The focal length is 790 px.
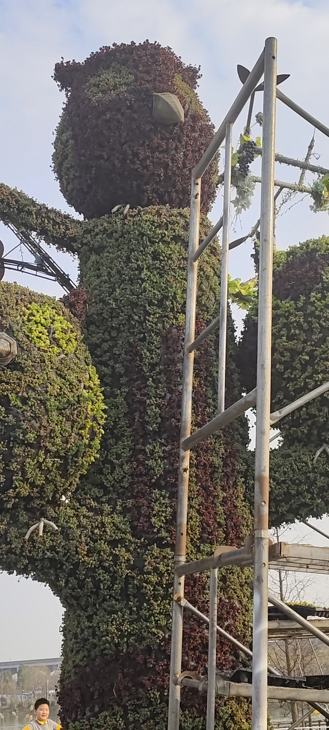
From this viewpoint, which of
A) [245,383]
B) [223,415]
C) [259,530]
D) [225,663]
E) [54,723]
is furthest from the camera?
[54,723]

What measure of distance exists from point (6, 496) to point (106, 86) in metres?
3.00

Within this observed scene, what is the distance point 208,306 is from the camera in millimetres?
5139

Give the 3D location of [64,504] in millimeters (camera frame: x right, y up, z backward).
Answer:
(-577, -804, -4480)

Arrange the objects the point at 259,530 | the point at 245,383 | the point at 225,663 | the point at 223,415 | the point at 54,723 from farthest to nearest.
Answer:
the point at 54,723 > the point at 245,383 > the point at 225,663 > the point at 223,415 > the point at 259,530

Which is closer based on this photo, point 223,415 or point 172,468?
point 223,415

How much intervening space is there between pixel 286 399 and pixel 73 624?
1886 millimetres

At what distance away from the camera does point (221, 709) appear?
410cm

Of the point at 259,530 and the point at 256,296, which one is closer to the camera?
the point at 259,530

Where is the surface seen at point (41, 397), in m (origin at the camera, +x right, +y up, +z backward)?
(-0.68, -0.18, -4.34)

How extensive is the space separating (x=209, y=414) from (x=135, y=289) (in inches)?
36.6

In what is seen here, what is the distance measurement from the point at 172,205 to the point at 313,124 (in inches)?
92.0

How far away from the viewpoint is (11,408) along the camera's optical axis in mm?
4261

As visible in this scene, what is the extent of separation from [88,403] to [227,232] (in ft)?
5.04

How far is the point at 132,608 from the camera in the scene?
430 cm

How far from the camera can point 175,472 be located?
181 inches

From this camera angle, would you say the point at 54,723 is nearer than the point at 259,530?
No

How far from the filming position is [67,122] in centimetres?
571

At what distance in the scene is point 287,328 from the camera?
508cm

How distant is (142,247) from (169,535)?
6.16 feet

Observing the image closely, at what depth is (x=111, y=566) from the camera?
14.4 feet

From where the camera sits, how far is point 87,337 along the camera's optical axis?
5012 mm

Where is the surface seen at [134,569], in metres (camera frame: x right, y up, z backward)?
(-0.17, -1.15, -4.39)
